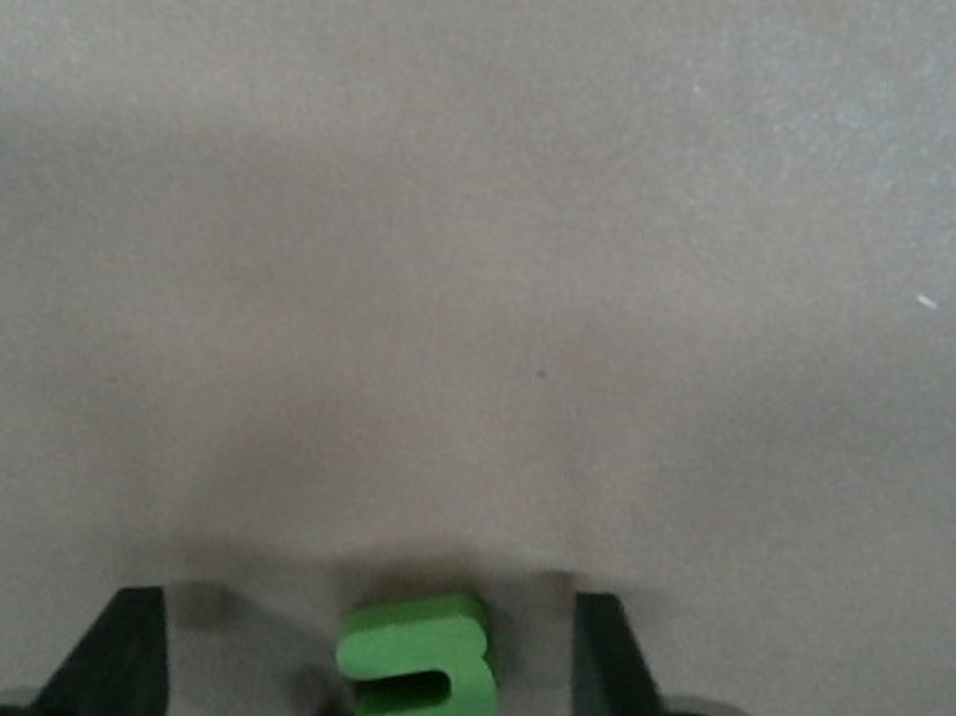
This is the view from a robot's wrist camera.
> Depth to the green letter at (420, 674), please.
About 6 in
